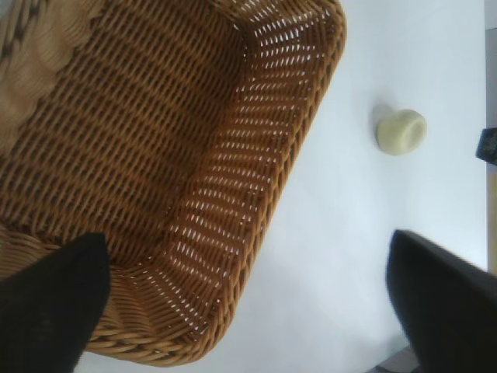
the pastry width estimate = 2 inches.
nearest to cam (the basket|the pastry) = The basket.
